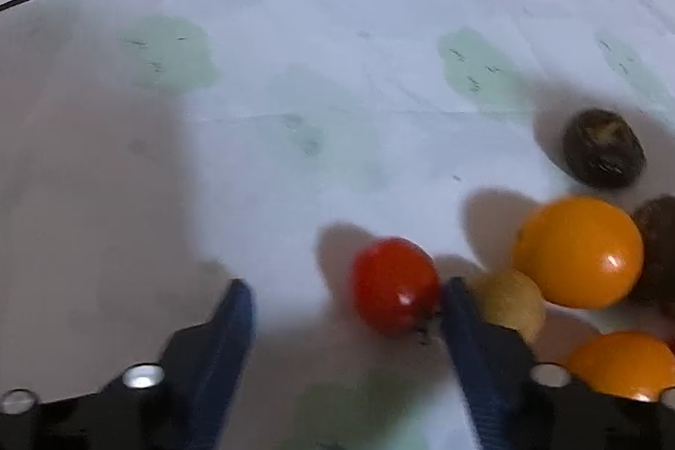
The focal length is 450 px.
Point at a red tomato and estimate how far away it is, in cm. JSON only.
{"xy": [394, 294], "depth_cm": 11.6}
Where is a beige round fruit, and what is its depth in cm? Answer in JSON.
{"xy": [508, 306], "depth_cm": 11.6}
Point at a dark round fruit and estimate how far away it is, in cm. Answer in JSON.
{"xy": [604, 147], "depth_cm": 16.8}
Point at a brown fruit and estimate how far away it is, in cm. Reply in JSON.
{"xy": [667, 247], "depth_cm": 12.3}
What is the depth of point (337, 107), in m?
0.187
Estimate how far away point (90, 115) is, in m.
0.168
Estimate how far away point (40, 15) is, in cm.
21.1
